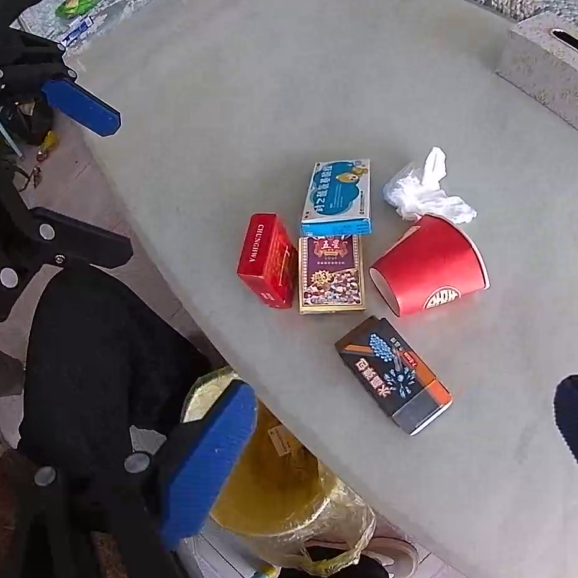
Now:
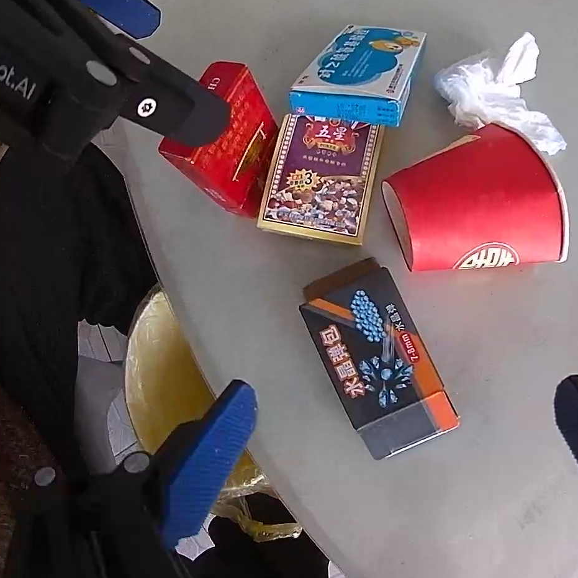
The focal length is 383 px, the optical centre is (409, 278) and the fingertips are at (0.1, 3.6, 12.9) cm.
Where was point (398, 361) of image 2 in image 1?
[405, 369]
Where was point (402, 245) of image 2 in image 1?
[389, 303]
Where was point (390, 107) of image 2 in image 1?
[364, 223]
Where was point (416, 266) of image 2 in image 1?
[402, 312]
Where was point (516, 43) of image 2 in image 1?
[430, 155]
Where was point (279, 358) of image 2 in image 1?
[330, 390]
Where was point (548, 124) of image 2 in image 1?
[461, 203]
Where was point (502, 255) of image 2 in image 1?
[449, 293]
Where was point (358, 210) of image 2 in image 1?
[358, 288]
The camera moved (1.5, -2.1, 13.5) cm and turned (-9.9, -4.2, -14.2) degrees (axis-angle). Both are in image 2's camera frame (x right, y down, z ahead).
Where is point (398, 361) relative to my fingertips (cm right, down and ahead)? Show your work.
Match in image 1: (405, 369)
Lens distortion: small
Corrected for the turn = (405, 369) rotated by (9.9, 4.2, 14.2) degrees = (419, 302)
Shift in y = 302 - 361 = -59 px
Pixels from centre = 302 - 278 = 24 px
Depth = (focal length * move down - pixels from centre * move ahead) / shift = (383 * (-2.1) - 24 * 13.5) / (-59) = (-804.3 - 324) / (-59) = -1128.3 / (-59) = 19.1 cm
Right of the camera = (x - centre x) * depth / focal length = (398 - 409) * 19.1 / 383 = -0.5 cm
Down from the camera = (y - centre y) * depth / focal length = (361 - 278) * 19.1 / 383 = 4.1 cm
Offset = (right, down, depth) - fingertips = (-0.5, 4.1, 19.1) - (0.1, 3.6, 12.9) = (-0.6, 0.5, 6.2) cm
Would closing now pinch that exact spot? no
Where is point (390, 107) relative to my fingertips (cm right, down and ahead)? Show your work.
Match in image 1: (364, 223)
Lens distortion: too large to triangulate
Estimated depth ~ 18.3 cm
Right of the camera ~ -0.9 cm
Down from the camera ~ -8.8 cm
Offset = (right, down, depth) - fingertips = (-0.9, -8.8, 18.3) - (0.1, 3.6, 12.9) = (-1.0, -12.4, 5.4) cm
Would closing now pinch that exact spot? no
